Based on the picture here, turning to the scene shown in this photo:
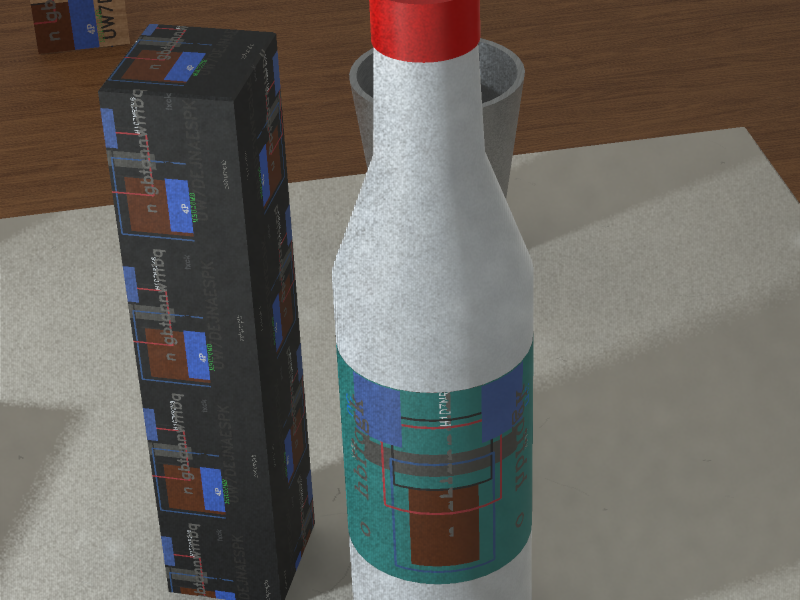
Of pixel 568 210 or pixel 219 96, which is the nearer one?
pixel 219 96

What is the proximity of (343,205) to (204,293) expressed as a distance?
29.3cm

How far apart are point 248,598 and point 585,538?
0.121 metres

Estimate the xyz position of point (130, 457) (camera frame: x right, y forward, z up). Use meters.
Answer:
(-0.102, 0.700, -0.060)

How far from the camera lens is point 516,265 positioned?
0.534 metres

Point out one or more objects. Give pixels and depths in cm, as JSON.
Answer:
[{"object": "box", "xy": [213, 304], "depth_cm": 56.2}]

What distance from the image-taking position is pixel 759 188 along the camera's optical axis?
848 mm

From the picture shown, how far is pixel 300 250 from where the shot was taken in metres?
0.817

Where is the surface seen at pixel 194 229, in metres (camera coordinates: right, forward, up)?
(-0.061, 0.548, 0.021)

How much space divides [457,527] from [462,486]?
16mm

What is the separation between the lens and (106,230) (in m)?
0.837

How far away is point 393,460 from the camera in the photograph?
0.554 metres

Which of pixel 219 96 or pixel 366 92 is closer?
pixel 219 96

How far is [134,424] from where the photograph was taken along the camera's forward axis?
0.717 metres

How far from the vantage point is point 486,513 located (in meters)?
0.567

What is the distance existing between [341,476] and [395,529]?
0.388 feet

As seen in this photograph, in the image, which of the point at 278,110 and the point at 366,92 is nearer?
the point at 278,110

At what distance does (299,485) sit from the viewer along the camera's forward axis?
25.05 inches
